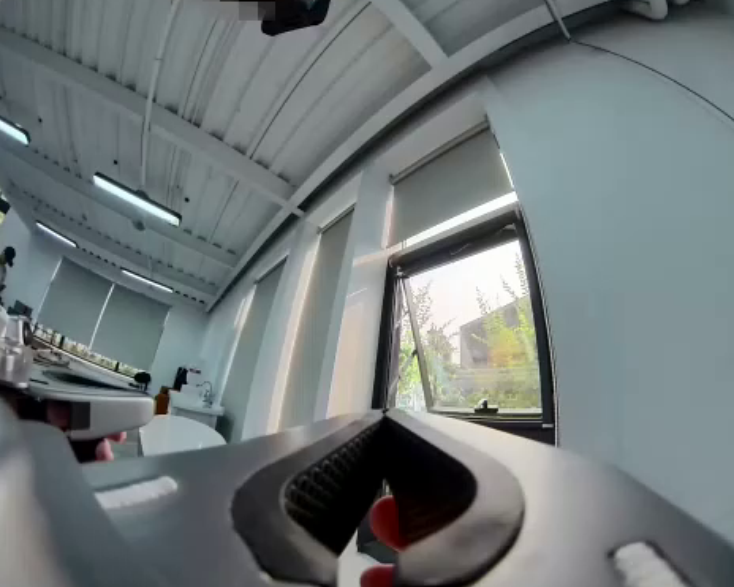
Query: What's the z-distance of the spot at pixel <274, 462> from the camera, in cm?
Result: About 6.2 centimetres
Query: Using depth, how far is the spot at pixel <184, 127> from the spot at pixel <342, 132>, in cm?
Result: About 136.9 centimetres
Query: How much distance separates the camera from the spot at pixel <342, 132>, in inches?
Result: About 64.7 inches
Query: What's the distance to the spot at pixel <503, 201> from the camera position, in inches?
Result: About 34.9 inches
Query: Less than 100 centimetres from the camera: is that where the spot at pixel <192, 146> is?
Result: No
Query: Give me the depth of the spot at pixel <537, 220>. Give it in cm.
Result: About 53.2 centimetres
